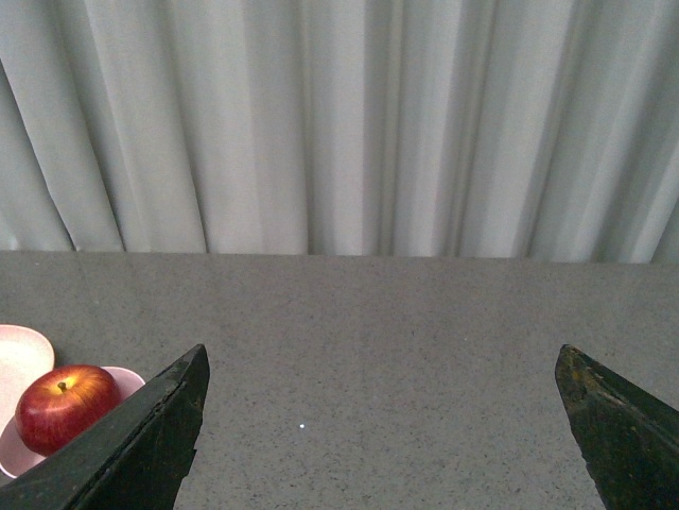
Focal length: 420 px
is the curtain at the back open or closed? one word Closed
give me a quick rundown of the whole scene A dark grey speckled surface runs back to a pale grey curtain. At the left edge there's a shiny red apple with pale pink dishes, partly cut off by the frame. Two dark gripper jaws come in from the lower corners, and the middle of the surface is mostly clear.
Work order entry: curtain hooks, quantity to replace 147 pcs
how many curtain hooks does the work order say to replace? The work order says to replace 147 pcs.
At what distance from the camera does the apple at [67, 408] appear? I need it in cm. 34.7cm
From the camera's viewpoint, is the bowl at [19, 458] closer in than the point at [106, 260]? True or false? True
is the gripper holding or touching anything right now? No, the jaws are open with nothing between them.
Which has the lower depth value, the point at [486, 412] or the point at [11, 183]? The point at [486, 412]
